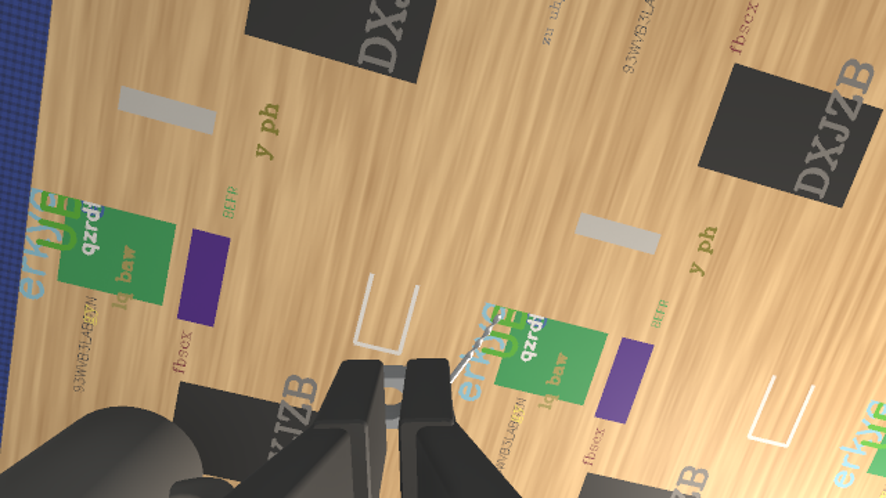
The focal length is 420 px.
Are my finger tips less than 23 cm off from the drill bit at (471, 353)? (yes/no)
yes
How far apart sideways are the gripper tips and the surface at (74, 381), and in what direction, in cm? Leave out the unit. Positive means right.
-16.4
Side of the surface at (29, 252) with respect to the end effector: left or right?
left
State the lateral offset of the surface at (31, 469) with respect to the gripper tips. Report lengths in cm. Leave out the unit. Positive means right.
-14.5
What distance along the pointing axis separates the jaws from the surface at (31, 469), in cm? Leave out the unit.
5.1
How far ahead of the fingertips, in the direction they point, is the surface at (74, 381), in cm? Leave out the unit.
9.6
